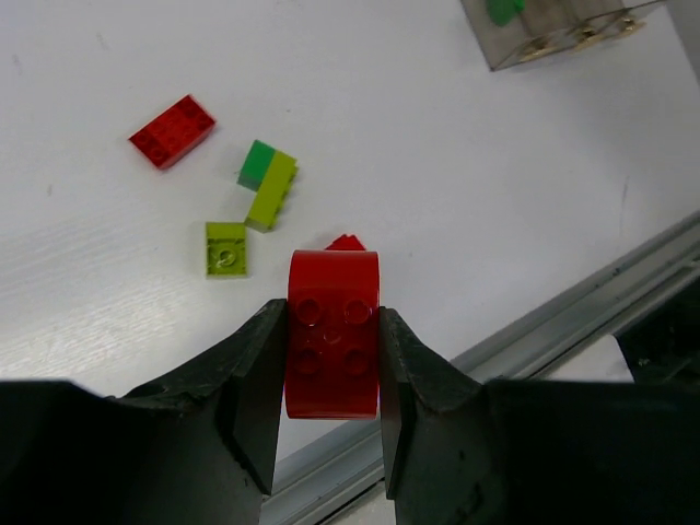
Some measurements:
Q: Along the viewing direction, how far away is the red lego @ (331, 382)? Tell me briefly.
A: Along the camera's viewing axis, the red lego @ (331, 382) is 14.5 centimeters out.
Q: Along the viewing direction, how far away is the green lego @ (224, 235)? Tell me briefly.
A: Along the camera's viewing axis, the green lego @ (224, 235) is 34.5 centimeters out.
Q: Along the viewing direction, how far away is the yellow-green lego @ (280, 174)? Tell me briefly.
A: Along the camera's viewing axis, the yellow-green lego @ (280, 174) is 35.5 centimeters out.
